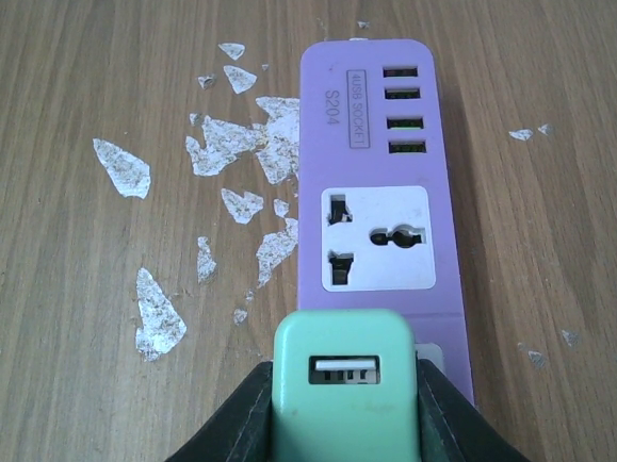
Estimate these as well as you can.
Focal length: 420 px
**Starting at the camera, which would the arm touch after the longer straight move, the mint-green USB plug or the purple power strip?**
the purple power strip

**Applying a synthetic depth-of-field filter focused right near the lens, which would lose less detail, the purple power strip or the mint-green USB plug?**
the mint-green USB plug

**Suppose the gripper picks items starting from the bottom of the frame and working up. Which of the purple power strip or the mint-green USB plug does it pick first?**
the mint-green USB plug

